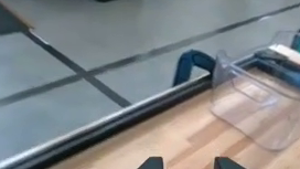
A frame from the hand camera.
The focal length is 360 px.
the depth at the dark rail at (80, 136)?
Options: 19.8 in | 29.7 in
19.8 in
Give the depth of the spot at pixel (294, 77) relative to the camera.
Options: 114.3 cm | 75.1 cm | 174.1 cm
75.1 cm
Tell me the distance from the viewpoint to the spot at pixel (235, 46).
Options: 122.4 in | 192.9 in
122.4 in
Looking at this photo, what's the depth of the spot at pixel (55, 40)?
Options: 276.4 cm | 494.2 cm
276.4 cm
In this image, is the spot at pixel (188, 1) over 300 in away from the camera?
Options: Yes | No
No
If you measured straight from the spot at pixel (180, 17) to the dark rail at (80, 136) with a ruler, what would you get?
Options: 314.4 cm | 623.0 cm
314.4 cm
